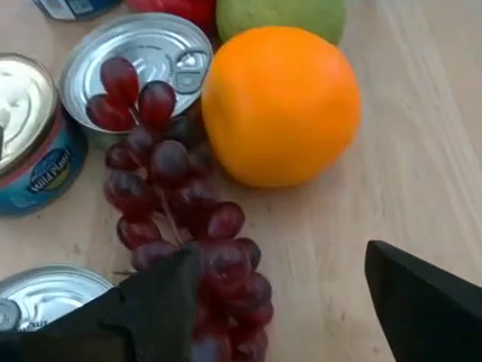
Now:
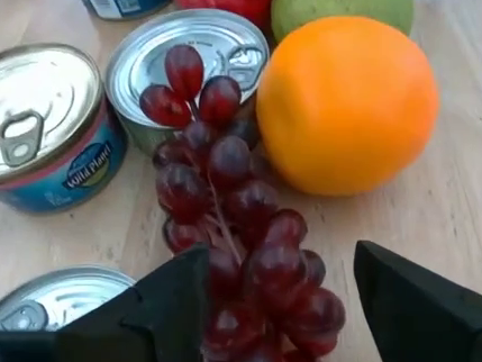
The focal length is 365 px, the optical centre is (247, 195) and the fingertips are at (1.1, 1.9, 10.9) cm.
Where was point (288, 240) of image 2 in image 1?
[228, 230]
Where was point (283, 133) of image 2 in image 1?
[224, 133]
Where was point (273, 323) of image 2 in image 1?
[221, 306]
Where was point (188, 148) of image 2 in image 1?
[133, 152]
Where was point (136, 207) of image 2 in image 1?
[98, 205]
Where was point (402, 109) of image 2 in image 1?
[328, 111]
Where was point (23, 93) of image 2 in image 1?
out of view
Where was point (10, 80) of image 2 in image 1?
out of view
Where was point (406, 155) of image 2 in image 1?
[334, 150]
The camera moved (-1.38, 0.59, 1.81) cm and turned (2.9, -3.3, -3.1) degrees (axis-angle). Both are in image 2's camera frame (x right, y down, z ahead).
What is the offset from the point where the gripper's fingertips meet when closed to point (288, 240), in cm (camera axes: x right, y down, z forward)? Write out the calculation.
In image 1: (228, 230)
Lens distortion: small
With the camera's turn undone = (228, 230) rotated by (-2.9, 3.3, 3.1) degrees = (247, 248)
Shift in x = 247 - 288 = -41 px
Pixels from centre = 247 - 247 = 0 px
Depth = (focal length * move right - pixels from centre * move ahead) / shift = (365 * (-1.38) - 0 * 1.81) / (-41) = (-503.7 - 0) / (-41) = -503.7 / (-41) = 12.3 cm
Right of the camera = (x - centre x) * depth / focal length = (288 - 247) * 12.3 / 365 = 1.4 cm
Down from the camera = (y - centre y) * depth / focal length = (240 - 195) * 12.3 / 365 = 1.5 cm
Offset = (right, down, depth) - fingertips = (1.4, 1.5, 12.3) - (1.1, 1.9, 10.9) = (0.3, -0.4, 1.4) cm
Between the fingers? maybe
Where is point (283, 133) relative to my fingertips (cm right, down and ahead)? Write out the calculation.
In image 1: (224, 133)
Lens distortion: small
With the camera's turn undone = (224, 133) rotated by (-2.9, 3.3, 3.1) degrees = (248, 151)
Shift in x = 248 - 283 = -35 px
Pixels from centre = 248 - 247 = 1 px
Depth = (focal length * move right - pixels from centre * move ahead) / shift = (365 * (-1.38) - 1 * 1.81) / (-35) = (-503.7 - 1.81) / (-35) = -505.51 / (-35) = 14.4 cm
Right of the camera = (x - centre x) * depth / focal length = (283 - 247) * 14.4 / 365 = 1.4 cm
Down from the camera = (y - centre y) * depth / focal length = (133 - 195) * 14.4 / 365 = -2.4 cm
Offset = (right, down, depth) - fingertips = (1.4, -2.4, 14.4) - (1.1, 1.9, 10.9) = (0.3, -4.3, 3.5) cm
Between the fingers? no
